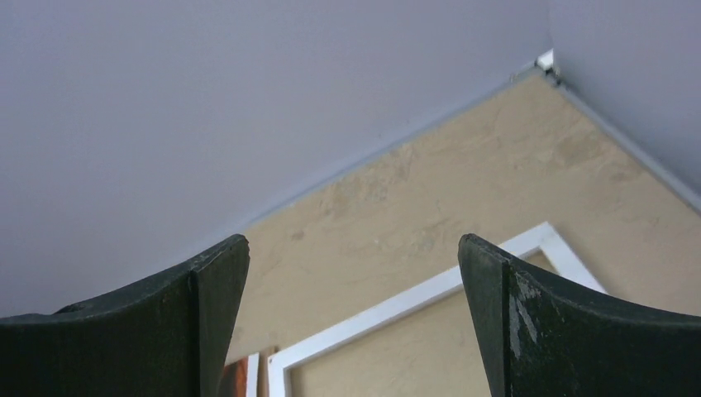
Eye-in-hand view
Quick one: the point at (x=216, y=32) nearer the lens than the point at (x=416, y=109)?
yep

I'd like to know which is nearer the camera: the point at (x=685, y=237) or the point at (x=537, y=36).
The point at (x=685, y=237) is closest.

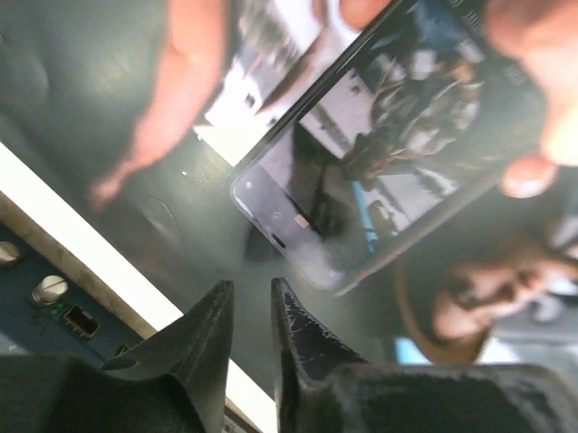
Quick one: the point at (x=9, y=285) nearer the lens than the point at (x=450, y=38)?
nope

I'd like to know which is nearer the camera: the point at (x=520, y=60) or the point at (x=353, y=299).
The point at (x=520, y=60) is closest.

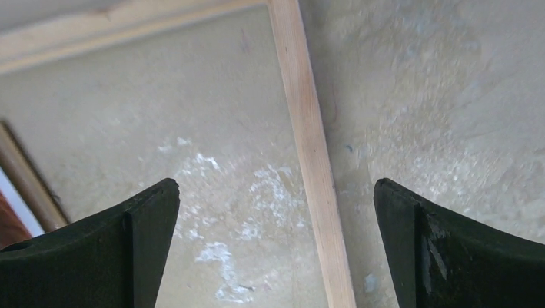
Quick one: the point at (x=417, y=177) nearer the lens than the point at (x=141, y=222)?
nope

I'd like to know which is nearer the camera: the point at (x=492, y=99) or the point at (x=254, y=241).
The point at (x=492, y=99) is closest.

